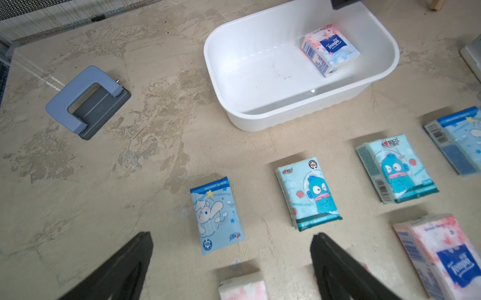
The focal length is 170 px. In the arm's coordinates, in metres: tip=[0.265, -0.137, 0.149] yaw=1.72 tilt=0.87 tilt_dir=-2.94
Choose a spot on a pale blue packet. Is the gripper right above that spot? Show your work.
Pale blue packet: at (221, 232)
Where the gripper would land: (239, 230)
Offset right in the image ~ -0.021 m
Offset up in the image ~ -0.003 m
Image right, in the arm's axes = (cos(yaw), sin(yaw)) = (cos(1.72), sin(1.72)) = (-0.149, 0.989)
Image up, in the arm's axes = (-sin(yaw), cos(yaw)) = (-0.989, -0.149)
Move = offset right * image right + offset up * image up = -0.021 * (-0.149, 0.989) + (-0.003) * (-0.989, -0.149) = (0.006, -0.020) m
Target = tip + move = (0.265, -0.137) + (0.006, -0.020) = (0.271, -0.157) m
Distance to move = sqrt(0.006**2 + (-0.020)**2) = 0.021 m
Lined up (within 0.02 m)? 0.021 >= 0.02, so no
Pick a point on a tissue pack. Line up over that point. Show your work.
Tissue pack: at (401, 179)
Where the gripper would land: (239, 230)
Offset right in the image ~ 0.189 m
Offset up in the image ~ 0.049 m
Image right, in the arm's axes = (cos(yaw), sin(yaw)) = (cos(1.72), sin(1.72)) = (-0.149, 0.989)
Image up, in the arm's axes = (-sin(yaw), cos(yaw)) = (-0.989, -0.149)
Move = offset right * image right + offset up * image up = 0.189 * (-0.149, 0.989) + 0.049 * (-0.989, -0.149) = (-0.077, 0.180) m
Target = tip + move = (0.265, -0.137) + (-0.077, 0.180) = (0.188, 0.043) m
Distance to move = sqrt((-0.077)**2 + 0.180**2) = 0.196 m
Lined up already (within 0.02 m)? 0.196 >= 0.02, so no
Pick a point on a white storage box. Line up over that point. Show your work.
White storage box: at (271, 86)
Where the gripper would land: (239, 230)
Offset right in the image ~ 0.056 m
Offset up in the image ~ 0.201 m
Image right, in the arm's axes = (cos(yaw), sin(yaw)) = (cos(1.72), sin(1.72)) = (-0.149, 0.989)
Image up, in the arm's axes = (-sin(yaw), cos(yaw)) = (-0.989, -0.149)
Move = offset right * image right + offset up * image up = 0.056 * (-0.149, 0.989) + 0.201 * (-0.989, -0.149) = (-0.207, 0.025) m
Target = tip + move = (0.265, -0.137) + (-0.207, 0.025) = (0.058, -0.112) m
Distance to move = sqrt((-0.207)**2 + 0.025**2) = 0.209 m
Lined up already (within 0.02 m)? 0.209 >= 0.02, so no
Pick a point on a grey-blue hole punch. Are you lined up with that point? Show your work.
Grey-blue hole punch: at (84, 122)
Where the gripper would land: (239, 230)
Offset right in the image ~ -0.246 m
Offset up in the image ~ 0.147 m
Image right, in the arm's axes = (cos(yaw), sin(yaw)) = (cos(1.72), sin(1.72)) = (-0.149, 0.989)
Image up, in the arm's axes = (-sin(yaw), cos(yaw)) = (-0.989, -0.149)
Move = offset right * image right + offset up * image up = -0.246 * (-0.149, 0.989) + 0.147 * (-0.989, -0.149) = (-0.109, -0.265) m
Target = tip + move = (0.265, -0.137) + (-0.109, -0.265) = (0.156, -0.402) m
Distance to move = sqrt((-0.109)**2 + (-0.265)**2) = 0.287 m
Lined up (within 0.02 m)? 0.287 >= 0.02, so no
